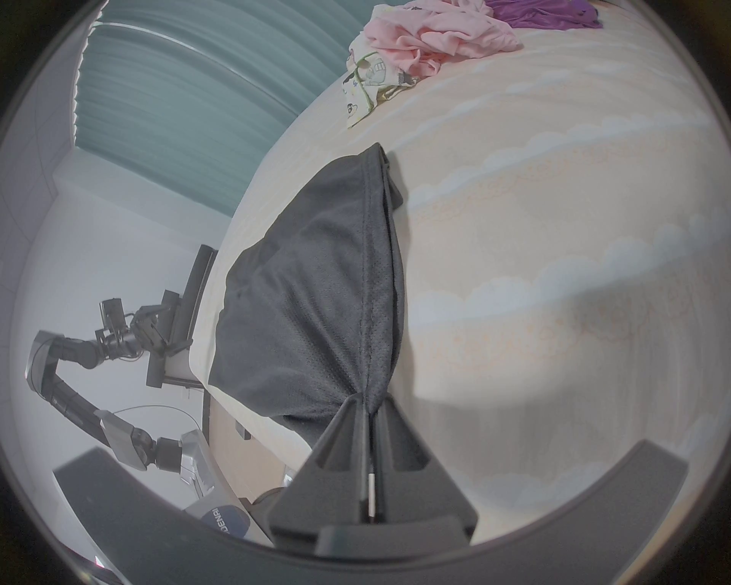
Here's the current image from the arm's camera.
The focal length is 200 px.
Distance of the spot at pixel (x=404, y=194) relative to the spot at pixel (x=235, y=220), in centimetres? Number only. 92
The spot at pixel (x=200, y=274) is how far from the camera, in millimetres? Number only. 1813
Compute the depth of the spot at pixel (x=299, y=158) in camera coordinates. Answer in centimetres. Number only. 35
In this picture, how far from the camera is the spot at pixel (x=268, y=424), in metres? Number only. 0.15
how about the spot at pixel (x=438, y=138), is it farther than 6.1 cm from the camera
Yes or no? yes
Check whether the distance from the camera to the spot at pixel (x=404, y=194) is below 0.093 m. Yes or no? no
